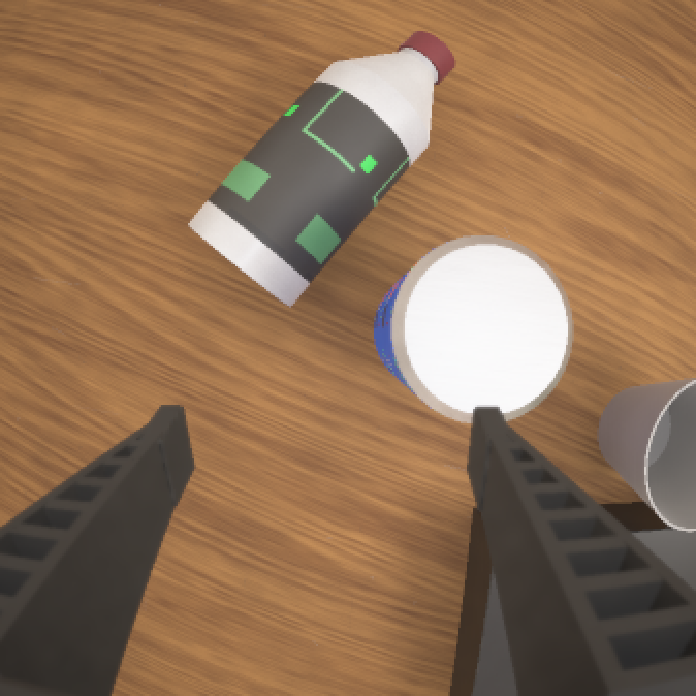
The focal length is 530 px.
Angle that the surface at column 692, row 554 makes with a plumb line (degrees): 90°
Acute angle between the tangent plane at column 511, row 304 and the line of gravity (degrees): 90°
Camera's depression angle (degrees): 88°
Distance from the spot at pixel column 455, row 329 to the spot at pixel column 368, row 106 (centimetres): 12.0 centimetres
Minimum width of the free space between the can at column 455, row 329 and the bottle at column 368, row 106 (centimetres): 3.3 centimetres
